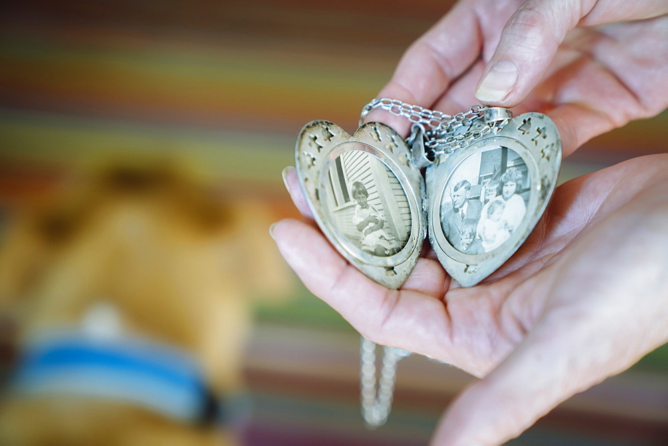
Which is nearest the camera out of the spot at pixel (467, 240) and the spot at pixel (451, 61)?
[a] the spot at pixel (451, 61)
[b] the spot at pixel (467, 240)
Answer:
[b] the spot at pixel (467, 240)
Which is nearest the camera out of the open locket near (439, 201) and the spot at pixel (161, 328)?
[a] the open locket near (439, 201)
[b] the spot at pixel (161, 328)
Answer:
[a] the open locket near (439, 201)
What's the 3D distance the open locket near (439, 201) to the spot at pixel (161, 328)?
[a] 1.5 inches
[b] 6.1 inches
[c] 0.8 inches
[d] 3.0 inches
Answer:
[b] 6.1 inches
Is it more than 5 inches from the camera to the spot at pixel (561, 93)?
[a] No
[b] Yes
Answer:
[b] Yes
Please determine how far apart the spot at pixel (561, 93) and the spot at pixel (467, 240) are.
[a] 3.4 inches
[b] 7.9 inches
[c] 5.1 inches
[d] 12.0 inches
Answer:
[a] 3.4 inches
